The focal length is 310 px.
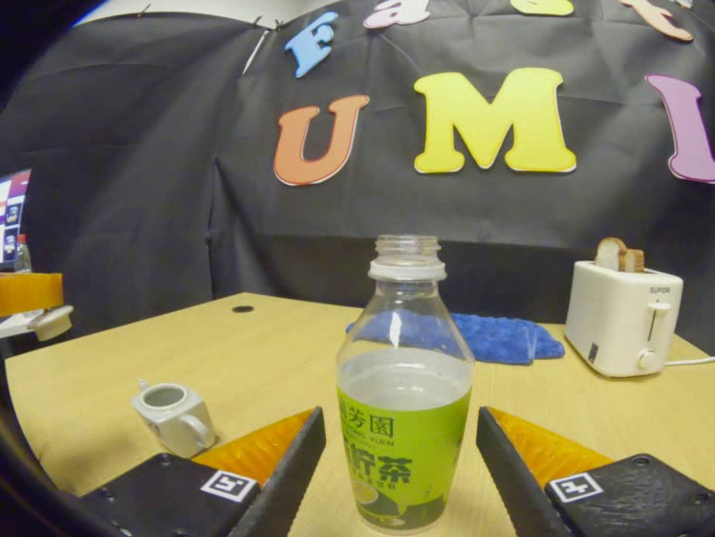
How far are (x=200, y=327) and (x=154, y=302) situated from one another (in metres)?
0.37

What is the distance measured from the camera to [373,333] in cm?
11.8

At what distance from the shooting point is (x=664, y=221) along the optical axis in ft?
1.13

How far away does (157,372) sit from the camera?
0.36 meters

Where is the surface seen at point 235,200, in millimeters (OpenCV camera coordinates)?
(-421, -260, 960)

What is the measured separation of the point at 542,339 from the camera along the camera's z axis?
43.4cm

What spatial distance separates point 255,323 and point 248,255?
398 mm

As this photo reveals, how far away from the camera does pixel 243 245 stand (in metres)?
0.96

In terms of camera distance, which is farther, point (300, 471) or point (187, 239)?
point (187, 239)

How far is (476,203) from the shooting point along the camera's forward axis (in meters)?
0.58

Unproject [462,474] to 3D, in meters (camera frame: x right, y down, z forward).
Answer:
(0.077, 0.190, 0.184)

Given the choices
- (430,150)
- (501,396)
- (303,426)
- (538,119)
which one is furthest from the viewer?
(430,150)

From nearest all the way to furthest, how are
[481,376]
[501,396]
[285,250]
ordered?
[501,396] → [481,376] → [285,250]

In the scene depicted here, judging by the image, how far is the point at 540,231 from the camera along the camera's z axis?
505 mm

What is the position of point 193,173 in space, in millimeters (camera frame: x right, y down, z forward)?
(-604, -383, 938)

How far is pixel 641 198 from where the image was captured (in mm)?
370

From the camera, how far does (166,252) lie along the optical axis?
0.85 meters

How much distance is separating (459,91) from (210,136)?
91.1 centimetres

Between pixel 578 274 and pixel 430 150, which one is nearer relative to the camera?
pixel 578 274

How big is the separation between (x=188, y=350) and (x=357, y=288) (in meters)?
0.42

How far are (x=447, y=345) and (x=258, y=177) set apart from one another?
3.156 ft

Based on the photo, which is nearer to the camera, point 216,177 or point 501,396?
point 501,396

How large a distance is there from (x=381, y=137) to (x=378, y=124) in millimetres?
48
